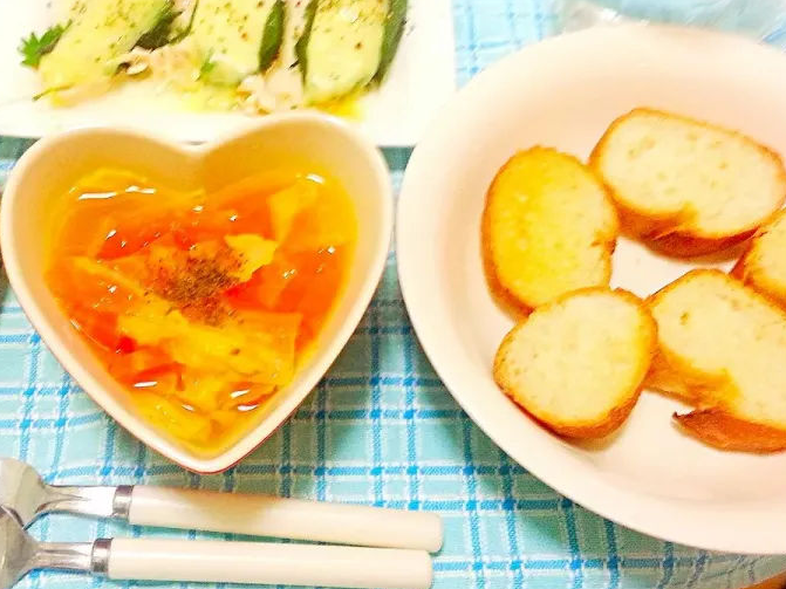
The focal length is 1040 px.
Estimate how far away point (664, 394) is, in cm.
34.8
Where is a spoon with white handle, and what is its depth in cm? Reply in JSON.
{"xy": [0, 554], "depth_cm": 32.2}
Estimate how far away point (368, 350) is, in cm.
36.4
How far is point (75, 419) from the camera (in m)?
0.354
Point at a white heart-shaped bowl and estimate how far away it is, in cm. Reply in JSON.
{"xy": [193, 172], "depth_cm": 34.6}
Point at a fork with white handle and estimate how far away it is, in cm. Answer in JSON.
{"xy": [173, 504], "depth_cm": 32.4}
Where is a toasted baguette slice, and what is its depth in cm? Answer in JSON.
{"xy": [687, 180], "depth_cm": 36.7}
